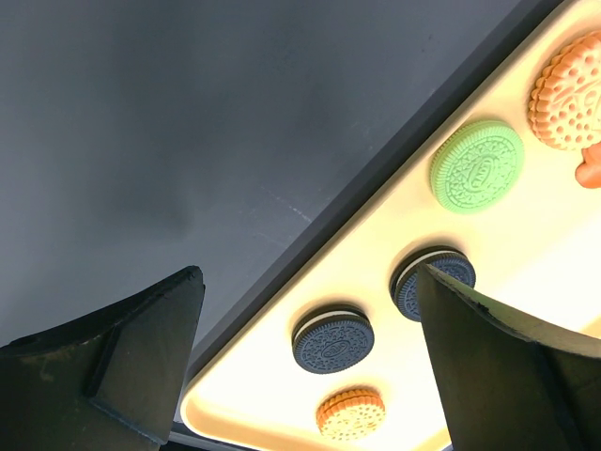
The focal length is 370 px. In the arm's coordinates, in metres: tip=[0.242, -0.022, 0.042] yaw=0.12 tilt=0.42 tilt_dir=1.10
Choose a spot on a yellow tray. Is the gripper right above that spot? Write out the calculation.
Yellow tray: pixel (251, 398)
Spot straight below the gripper: (293, 235)
Error right in the image ≈ -0.030 m
Error up in the image ≈ -0.118 m
Image right, in the arm's axes = (cos(yaw), sin(yaw)) = (cos(0.12), sin(0.12)) = (0.993, 0.120)
Image up, in the arm's axes = (-sin(yaw), cos(yaw)) = (-0.120, 0.993)
Move = error right × image right + error up × image up = -0.030 × (0.993, 0.120) + (-0.118) × (-0.120, 0.993) = (-0.016, -0.121) m
Target = tip + move = (0.242, -0.022) + (-0.016, -0.121) = (0.226, -0.143) m
Length of the move = √((-0.016)² + (-0.121)²) = 0.122 m
Lined up (within 0.02 m)? 0.122 ≥ 0.02, so no
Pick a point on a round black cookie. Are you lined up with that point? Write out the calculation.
Round black cookie: pixel (332, 338)
Spot straight below the gripper: (293, 235)
Error right in the image ≈ 0.017 m
Error up in the image ≈ -0.060 m
Image right, in the arm's axes = (cos(yaw), sin(yaw)) = (cos(0.12), sin(0.12)) = (0.993, 0.120)
Image up, in the arm's axes = (-sin(yaw), cos(yaw)) = (-0.120, 0.993)
Move = error right × image right + error up × image up = 0.017 × (0.993, 0.120) + (-0.060) × (-0.120, 0.993) = (0.024, -0.058) m
Target = tip + move = (0.242, -0.022) + (0.024, -0.058) = (0.266, -0.080) m
Length of the move = √(0.024² + (-0.058)²) = 0.063 m
Lined up (within 0.02 m)? 0.063 ≥ 0.02, so no
